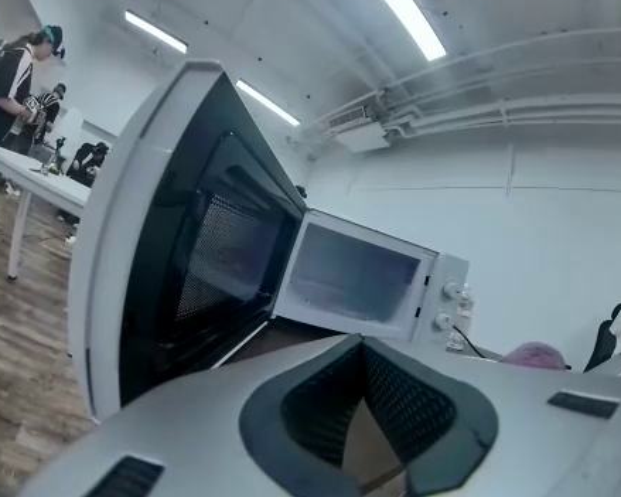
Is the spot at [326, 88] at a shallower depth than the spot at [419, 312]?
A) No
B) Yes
A
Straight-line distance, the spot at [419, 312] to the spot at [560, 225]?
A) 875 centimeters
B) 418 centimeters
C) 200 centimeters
C
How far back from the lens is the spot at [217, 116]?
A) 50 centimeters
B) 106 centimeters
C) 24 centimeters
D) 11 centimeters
D
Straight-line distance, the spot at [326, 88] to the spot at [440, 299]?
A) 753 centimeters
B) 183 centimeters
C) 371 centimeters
C
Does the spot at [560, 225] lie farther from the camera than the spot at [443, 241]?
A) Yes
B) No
B
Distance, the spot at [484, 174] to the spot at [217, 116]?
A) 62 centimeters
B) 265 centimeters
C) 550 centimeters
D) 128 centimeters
B
